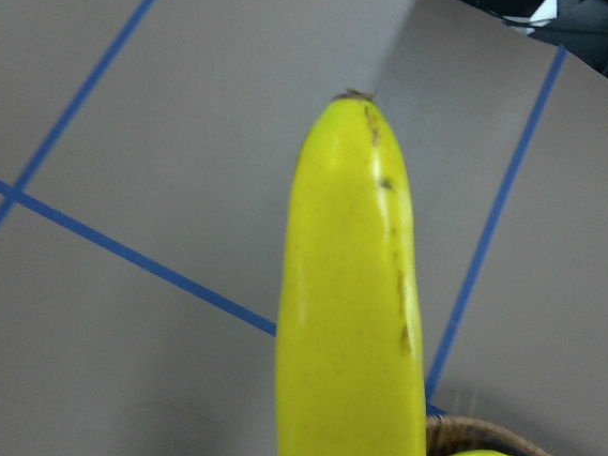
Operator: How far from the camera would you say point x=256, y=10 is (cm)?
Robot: Depth: 49.2 centimeters.
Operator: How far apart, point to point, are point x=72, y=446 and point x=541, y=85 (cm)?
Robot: Roughly 55.7 centimeters.
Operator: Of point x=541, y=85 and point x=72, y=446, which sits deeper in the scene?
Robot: I think point x=541, y=85.
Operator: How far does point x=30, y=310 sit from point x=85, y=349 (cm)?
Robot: It comes to 5.5 centimeters.
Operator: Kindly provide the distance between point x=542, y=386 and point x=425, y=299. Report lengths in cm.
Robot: Around 13.5 centimeters.
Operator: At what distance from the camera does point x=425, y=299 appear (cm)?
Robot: Roughly 45.5 centimeters.
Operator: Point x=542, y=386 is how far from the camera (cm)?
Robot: It's roughly 45.3 centimeters from the lens.
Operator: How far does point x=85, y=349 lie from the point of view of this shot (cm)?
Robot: Estimated at 40.9 centimeters.
